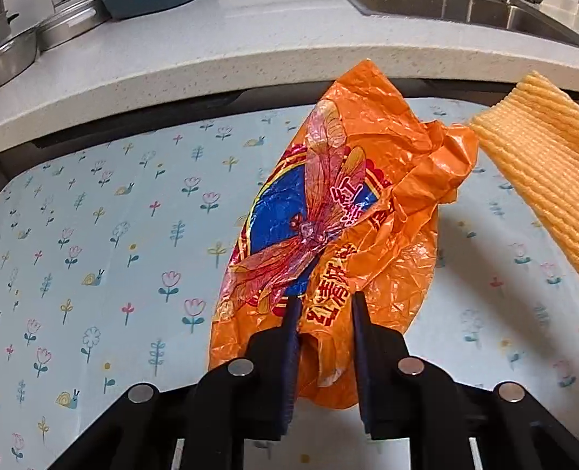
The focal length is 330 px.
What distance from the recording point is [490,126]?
0.431 ft

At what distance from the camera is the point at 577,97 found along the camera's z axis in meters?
0.34

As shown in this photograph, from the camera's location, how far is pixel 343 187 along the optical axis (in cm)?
12.8

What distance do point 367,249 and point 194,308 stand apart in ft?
0.45

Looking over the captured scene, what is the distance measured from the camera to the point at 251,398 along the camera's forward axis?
7.2 centimetres

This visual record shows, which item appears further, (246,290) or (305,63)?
(305,63)

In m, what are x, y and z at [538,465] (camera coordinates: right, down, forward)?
(0.045, 0.046, 0.038)

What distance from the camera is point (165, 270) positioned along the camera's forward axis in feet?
0.76

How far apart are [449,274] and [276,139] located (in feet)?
0.66

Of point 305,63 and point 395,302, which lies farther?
point 305,63

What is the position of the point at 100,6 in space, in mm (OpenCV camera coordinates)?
(-421, -472, 499)

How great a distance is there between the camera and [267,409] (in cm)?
6.8

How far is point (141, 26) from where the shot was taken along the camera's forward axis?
445 mm

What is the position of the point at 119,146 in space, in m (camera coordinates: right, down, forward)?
(-0.200, -0.100, 0.343)

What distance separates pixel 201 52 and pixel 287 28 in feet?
0.35

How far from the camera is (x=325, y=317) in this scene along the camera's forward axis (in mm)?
102

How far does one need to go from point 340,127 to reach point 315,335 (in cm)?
8.3

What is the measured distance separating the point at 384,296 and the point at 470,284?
11.0 cm

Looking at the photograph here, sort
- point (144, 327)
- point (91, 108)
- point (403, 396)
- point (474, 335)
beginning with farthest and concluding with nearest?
1. point (91, 108)
2. point (144, 327)
3. point (474, 335)
4. point (403, 396)

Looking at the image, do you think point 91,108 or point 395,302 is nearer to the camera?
point 395,302

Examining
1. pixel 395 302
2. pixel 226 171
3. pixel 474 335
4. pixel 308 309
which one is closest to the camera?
pixel 308 309

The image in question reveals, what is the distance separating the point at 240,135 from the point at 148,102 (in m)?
0.12

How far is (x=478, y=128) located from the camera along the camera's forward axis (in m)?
0.14
